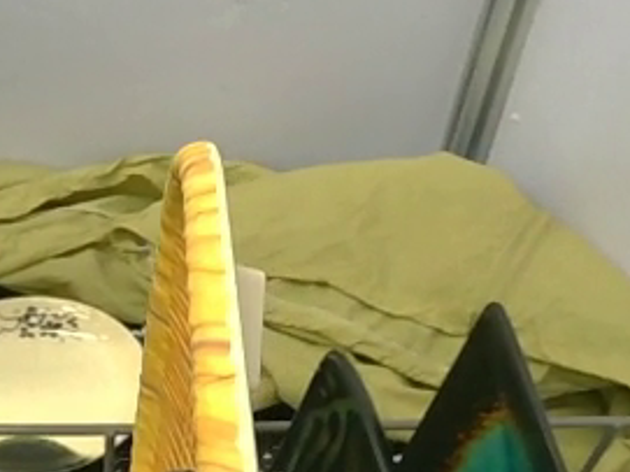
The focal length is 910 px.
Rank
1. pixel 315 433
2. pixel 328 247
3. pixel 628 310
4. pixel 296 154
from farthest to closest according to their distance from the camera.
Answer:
1. pixel 296 154
2. pixel 328 247
3. pixel 628 310
4. pixel 315 433

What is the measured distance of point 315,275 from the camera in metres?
0.63

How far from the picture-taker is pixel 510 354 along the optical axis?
0.30m

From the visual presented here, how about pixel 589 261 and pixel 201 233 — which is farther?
pixel 589 261

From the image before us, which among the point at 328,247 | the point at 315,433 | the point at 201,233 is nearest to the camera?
the point at 201,233

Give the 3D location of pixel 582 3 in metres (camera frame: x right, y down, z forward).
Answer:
(0.181, -0.156, 0.667)

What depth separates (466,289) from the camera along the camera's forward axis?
2.017 ft

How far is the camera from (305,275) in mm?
628

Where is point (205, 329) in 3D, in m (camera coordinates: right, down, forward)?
(-0.019, 0.017, 0.161)

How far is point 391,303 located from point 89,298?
209 millimetres

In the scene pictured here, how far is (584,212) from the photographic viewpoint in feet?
2.20

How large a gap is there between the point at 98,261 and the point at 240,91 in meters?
0.18

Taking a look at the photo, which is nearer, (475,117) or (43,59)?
(43,59)

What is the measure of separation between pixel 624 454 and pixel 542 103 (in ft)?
0.93

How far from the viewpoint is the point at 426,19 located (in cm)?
73.6

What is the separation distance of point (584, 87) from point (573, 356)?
7.94 inches

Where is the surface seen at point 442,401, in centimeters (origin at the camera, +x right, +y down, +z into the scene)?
(4.7, 6.2, 33.8)

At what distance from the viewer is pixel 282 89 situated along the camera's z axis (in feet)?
2.43

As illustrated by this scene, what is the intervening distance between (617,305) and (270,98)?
1.027 feet

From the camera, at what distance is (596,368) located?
56.5cm

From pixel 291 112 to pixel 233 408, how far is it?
0.63 m

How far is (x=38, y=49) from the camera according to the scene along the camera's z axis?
67.1 centimetres
